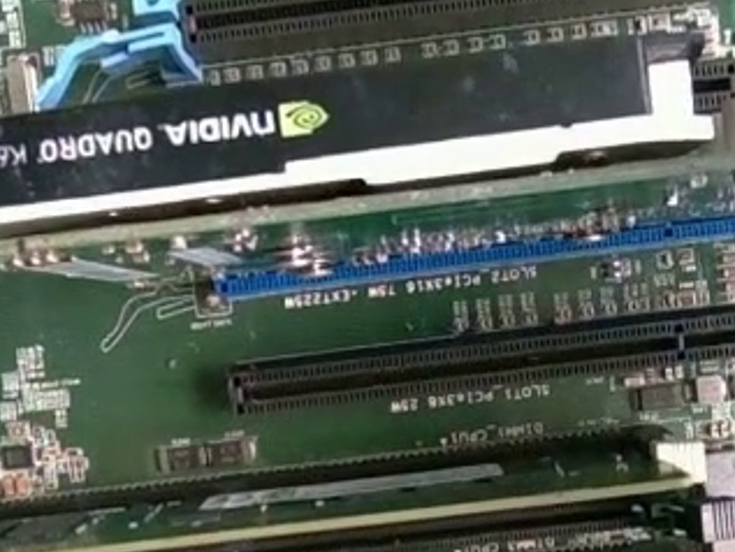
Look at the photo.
larger camera distance pixel [112, 497] or pixel [330, 86]: pixel [112, 497]
camera-nearest of pixel [441, 529] and pixel [202, 247]: pixel [202, 247]
pixel [576, 548] depth value: 16.0 centimetres
d(pixel [441, 529], pixel [330, 86]): 9.3 centimetres
pixel [578, 430] depth (from camera): 16.2 centimetres
pixel [42, 379] camera range: 16.8 centimetres
estimated 3D distance, pixel [578, 430] to pixel [202, 247]: 8.7 centimetres
